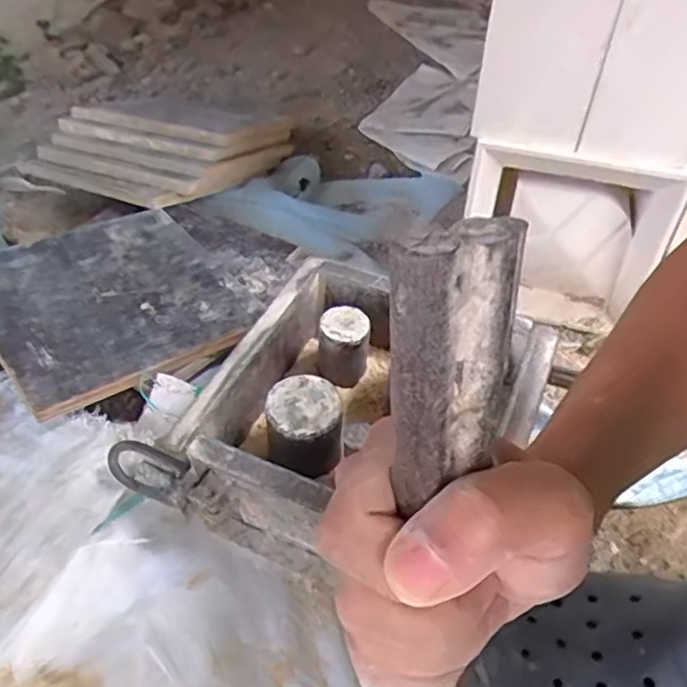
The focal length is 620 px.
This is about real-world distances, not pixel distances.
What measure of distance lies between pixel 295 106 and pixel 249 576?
3.021 feet

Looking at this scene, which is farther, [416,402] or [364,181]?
[364,181]

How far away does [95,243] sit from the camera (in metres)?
0.688

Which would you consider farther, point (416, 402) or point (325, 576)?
point (325, 576)

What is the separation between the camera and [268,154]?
37.34 inches

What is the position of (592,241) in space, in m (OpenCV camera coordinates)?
(0.263, -0.107, 0.657)

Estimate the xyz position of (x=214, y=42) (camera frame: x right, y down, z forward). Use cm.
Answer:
(-31.4, -73.3, 151.8)

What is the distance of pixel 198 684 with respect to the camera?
1.423 feet

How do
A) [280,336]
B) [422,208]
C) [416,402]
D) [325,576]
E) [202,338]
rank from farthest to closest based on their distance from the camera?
[422,208] → [202,338] → [280,336] → [325,576] → [416,402]

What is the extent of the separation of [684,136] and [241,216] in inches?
20.26

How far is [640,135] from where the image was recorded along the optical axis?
567 mm

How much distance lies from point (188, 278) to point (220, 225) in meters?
0.138

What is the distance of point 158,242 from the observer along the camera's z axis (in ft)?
2.346

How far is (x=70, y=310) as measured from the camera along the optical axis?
0.609 m

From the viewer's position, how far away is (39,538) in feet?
1.593

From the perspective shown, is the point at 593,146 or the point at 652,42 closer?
the point at 652,42

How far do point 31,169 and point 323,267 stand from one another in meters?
0.484

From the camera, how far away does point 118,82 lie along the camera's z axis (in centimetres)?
120.5

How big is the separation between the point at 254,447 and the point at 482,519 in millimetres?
396

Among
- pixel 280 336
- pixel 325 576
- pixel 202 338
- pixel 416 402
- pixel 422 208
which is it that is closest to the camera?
pixel 416 402

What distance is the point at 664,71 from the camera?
1.741ft

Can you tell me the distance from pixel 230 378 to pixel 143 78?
3.152 feet

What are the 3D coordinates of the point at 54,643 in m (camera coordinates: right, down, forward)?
(-0.209, 0.217, 0.451)
